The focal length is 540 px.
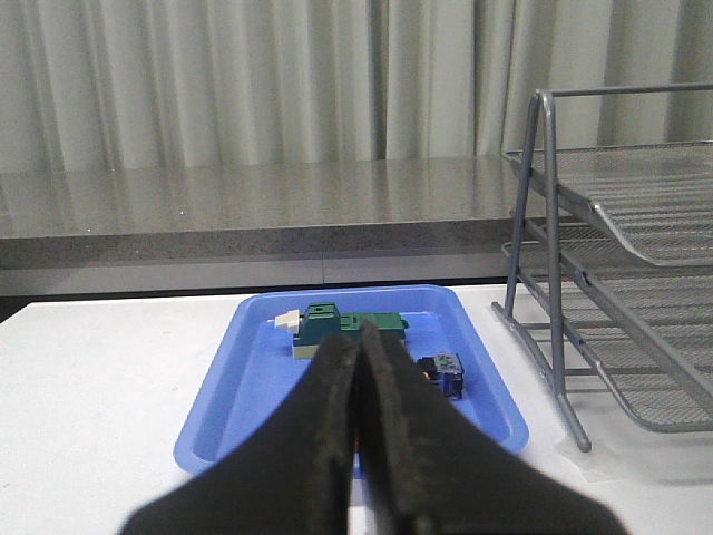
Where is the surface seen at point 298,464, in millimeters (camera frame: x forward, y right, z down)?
(70, -8, 28)

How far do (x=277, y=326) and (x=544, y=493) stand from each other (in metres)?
0.523

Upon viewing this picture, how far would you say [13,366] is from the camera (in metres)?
0.597

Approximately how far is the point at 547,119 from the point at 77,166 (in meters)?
1.170

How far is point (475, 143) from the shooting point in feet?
4.303

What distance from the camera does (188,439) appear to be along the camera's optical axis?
0.409 meters

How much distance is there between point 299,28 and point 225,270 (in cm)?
67.4

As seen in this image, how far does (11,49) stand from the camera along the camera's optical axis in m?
1.235

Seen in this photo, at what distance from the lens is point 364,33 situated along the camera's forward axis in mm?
1205

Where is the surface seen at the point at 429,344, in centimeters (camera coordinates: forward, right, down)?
(59.2, 7.8, 11.1)

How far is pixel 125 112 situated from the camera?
4.132 ft

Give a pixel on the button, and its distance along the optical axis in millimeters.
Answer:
(442, 376), 484 millimeters

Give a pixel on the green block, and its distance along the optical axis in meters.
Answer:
(335,326), 0.568 meters

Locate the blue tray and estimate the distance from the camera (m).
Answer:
[217,428], 0.449 m

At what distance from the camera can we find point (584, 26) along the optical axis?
1234mm

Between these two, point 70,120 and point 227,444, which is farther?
point 70,120

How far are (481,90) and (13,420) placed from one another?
1103 mm

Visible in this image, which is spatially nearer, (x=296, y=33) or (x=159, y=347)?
(x=159, y=347)

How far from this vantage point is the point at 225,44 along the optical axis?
4.034ft

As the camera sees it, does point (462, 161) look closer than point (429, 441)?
No
